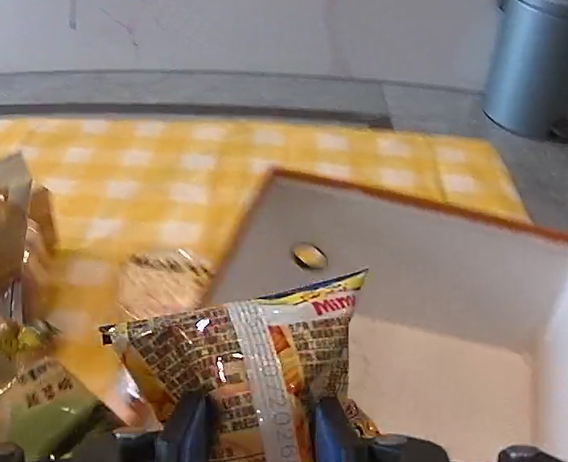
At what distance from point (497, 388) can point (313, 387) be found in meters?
0.317

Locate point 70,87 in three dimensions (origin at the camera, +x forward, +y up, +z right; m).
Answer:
(1.603, 0.412, -0.599)

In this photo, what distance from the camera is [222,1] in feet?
5.077

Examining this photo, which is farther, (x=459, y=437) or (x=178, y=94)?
(x=178, y=94)

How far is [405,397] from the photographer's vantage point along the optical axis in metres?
0.395

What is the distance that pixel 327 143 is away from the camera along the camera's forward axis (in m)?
0.639

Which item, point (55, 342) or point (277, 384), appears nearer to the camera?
point (277, 384)

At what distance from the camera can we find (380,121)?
1.540 metres

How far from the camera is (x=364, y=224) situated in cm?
39.5

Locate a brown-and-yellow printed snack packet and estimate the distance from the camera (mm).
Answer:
(249, 361), 132 mm

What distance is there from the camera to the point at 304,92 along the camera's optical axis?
1635 millimetres

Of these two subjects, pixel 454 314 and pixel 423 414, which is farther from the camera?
pixel 454 314

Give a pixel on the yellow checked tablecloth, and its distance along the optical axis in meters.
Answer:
(144,160), 0.597 meters

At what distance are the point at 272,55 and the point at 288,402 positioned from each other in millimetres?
1608

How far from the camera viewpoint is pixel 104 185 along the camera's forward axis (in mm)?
561

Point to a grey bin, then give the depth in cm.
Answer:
(538, 55), 140.6 cm

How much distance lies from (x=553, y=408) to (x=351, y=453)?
30.3 centimetres

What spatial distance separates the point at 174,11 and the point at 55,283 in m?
1.286

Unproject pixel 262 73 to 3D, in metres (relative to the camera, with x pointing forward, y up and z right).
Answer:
(1.682, 0.448, -0.058)

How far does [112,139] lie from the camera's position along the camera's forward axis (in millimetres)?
626
